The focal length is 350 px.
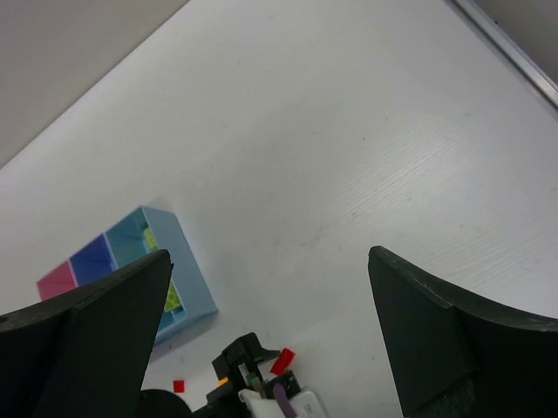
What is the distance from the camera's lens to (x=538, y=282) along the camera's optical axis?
0.357 metres

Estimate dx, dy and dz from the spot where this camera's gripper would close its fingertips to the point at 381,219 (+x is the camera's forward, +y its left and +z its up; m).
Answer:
(0.271, -0.128, 0.010)

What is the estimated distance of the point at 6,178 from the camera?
683 millimetres

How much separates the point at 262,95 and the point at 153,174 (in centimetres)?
21.7

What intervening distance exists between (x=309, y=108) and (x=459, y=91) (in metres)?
0.186

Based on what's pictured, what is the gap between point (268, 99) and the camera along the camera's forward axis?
499mm

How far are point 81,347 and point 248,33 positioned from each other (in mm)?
541

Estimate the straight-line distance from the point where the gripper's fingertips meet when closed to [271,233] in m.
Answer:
0.318

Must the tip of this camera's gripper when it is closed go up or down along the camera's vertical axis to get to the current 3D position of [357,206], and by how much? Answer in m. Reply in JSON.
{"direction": "up", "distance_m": 0.025}

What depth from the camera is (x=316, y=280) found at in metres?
0.437

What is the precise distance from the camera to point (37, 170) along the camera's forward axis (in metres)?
0.654

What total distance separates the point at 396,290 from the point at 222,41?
53.8 cm

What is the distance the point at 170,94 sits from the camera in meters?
0.565

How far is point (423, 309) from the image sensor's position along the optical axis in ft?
0.301

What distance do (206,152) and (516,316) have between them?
0.492 meters

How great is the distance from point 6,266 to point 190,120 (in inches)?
18.29

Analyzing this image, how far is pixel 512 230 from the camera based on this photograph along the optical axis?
1.218 feet

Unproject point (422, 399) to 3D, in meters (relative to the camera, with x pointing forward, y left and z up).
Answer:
(0.093, -0.039, -0.052)

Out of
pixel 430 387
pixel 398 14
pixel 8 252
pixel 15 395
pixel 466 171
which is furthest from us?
pixel 8 252

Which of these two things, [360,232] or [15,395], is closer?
[15,395]

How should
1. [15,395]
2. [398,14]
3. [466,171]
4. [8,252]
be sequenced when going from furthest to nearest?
1. [8,252]
2. [398,14]
3. [466,171]
4. [15,395]

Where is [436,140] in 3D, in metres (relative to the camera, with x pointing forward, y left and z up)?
(0.411, -0.187, 0.085)

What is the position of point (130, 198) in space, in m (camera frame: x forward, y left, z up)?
(0.564, 0.247, 0.022)

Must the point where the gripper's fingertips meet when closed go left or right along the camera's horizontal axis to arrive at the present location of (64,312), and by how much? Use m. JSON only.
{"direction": "left", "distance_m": 0.046}

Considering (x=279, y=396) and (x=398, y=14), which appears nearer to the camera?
(x=279, y=396)

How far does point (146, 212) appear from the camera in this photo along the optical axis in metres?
0.463

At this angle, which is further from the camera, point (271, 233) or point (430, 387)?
point (271, 233)
